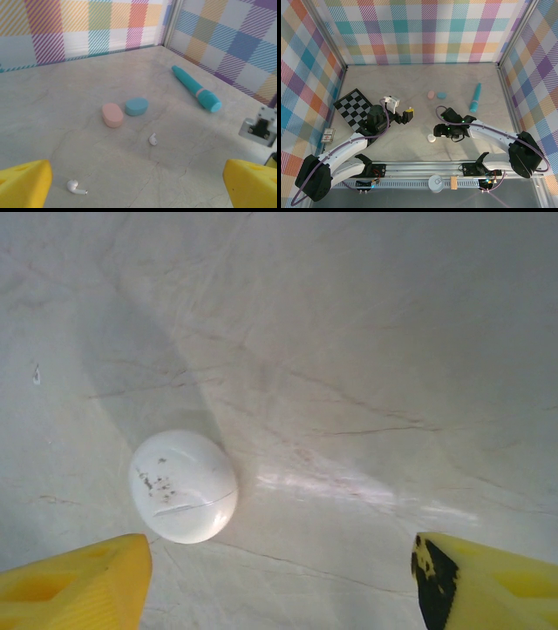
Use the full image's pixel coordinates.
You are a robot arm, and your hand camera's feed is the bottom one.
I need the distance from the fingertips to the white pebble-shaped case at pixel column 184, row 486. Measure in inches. approx. 2.3 inches
